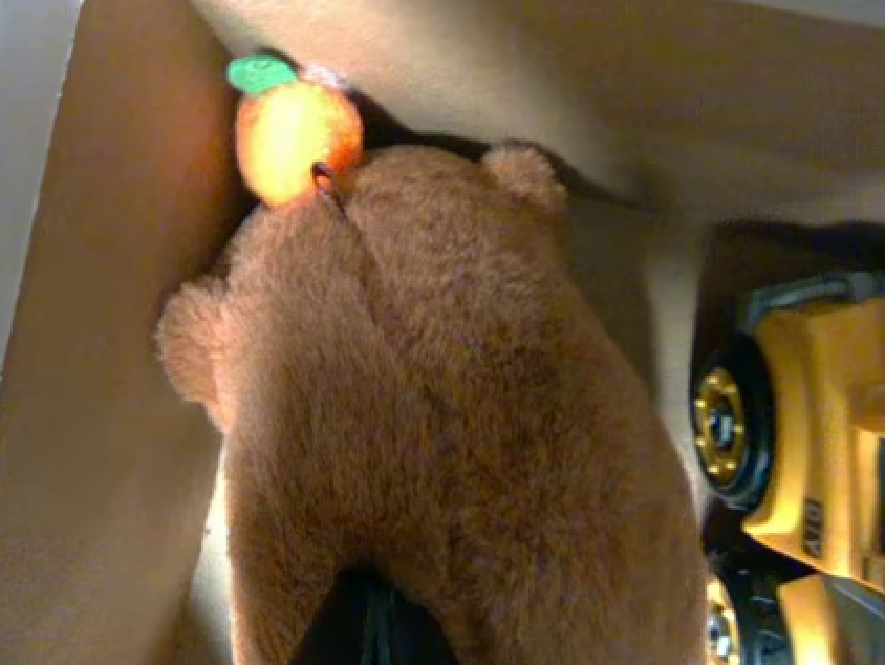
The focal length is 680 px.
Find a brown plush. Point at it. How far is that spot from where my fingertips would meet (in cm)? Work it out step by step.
Where the fingertips would meet: at (367, 622), depth ≈ 9.5 cm
Brown plush: at (437, 418), depth ≈ 9.2 cm
Forward = object depth - fingertip depth = 9.2 - 9.5 = -0.3 cm
Right of the fingertips ≈ 0.9 cm
Down from the fingertips ≈ -2.9 cm
Total distance = √(forward² + right² + down²) = √((-0.3)² + 0.9² + (-2.9)²) = 3.1 cm
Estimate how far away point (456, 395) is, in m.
0.09
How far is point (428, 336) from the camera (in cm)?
9.6
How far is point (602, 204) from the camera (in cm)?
14.3
